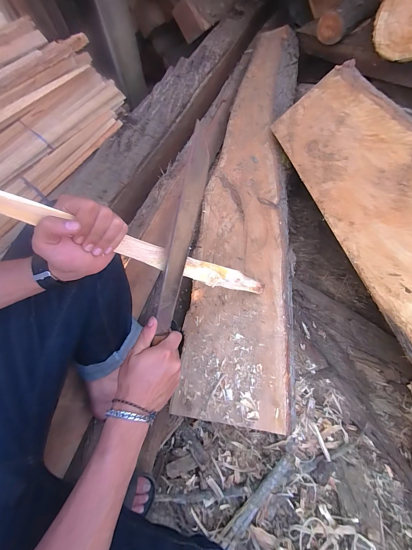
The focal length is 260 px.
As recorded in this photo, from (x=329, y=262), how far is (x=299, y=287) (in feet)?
0.588

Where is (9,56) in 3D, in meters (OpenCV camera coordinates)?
(-0.713, -0.799, 0.869)

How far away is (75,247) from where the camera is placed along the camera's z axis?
286mm

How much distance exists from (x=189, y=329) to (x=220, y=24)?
1726 millimetres

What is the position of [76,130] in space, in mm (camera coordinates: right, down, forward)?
(-463, -527, 880)

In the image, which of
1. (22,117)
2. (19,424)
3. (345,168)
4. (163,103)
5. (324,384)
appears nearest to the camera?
(19,424)

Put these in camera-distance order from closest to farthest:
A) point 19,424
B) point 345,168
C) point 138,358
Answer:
point 138,358
point 19,424
point 345,168

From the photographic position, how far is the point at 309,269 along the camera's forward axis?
3.007 feet

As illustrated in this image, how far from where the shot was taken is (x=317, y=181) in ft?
2.242

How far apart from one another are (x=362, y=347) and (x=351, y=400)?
0.156m

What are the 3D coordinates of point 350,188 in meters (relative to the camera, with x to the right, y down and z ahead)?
(0.368, -0.223, 0.619)

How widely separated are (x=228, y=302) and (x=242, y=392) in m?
0.210

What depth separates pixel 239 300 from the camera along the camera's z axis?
2.197 feet

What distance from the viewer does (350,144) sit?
63.4cm

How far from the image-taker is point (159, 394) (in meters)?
0.370

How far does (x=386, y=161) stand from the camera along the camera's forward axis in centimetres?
57.4

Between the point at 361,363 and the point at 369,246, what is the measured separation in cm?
35.3

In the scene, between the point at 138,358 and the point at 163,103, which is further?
the point at 163,103

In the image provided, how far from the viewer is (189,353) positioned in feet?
2.173

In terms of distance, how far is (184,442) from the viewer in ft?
2.415

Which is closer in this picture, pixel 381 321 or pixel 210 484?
pixel 210 484

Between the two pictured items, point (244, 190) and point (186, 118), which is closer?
point (244, 190)

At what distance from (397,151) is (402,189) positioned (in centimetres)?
9.7
